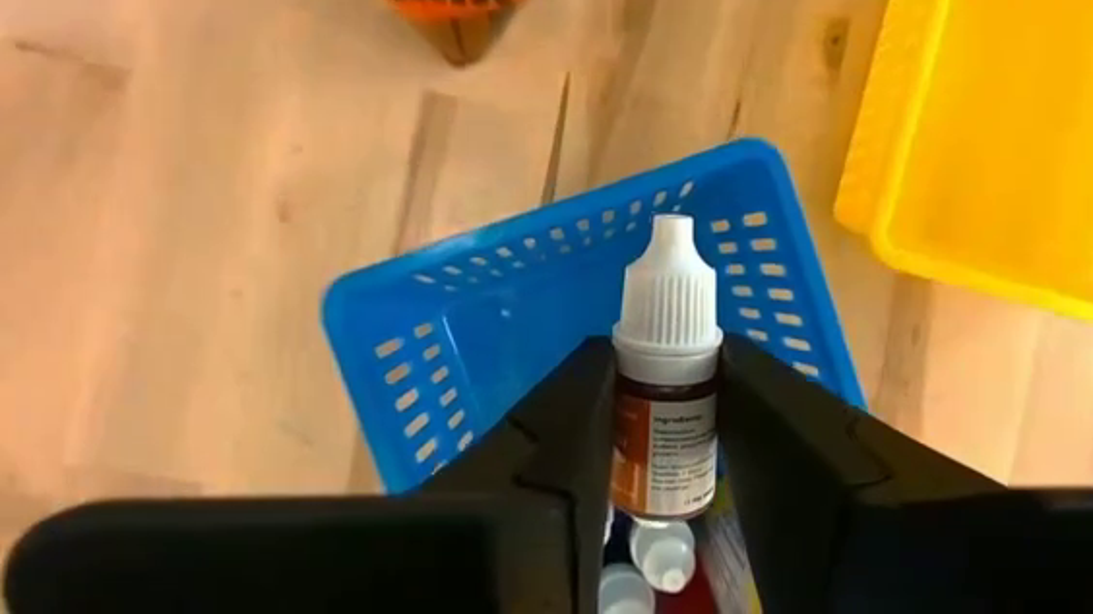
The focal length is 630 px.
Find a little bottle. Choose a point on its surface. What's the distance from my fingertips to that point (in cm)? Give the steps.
Where the fingertips would meet: at (676, 371), depth: about 10.9 cm
Little bottle: at (665, 336), depth: about 9.6 cm
Ahead = object depth - fingertip depth = 9.6 - 10.9 = -1.3 cm
Right of the fingertips: about -0.3 cm
Down from the fingertips: about -0.8 cm
Distance = sqrt(ahead^2 + right^2 + down^2) = sqrt((-1.3)^2 + (-0.3)^2 + (-0.8)^2) = 1.6 cm
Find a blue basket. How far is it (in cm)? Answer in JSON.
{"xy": [458, 320], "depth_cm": 19.9}
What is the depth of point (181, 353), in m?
0.195
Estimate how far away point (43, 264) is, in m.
0.191
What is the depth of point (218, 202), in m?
0.194
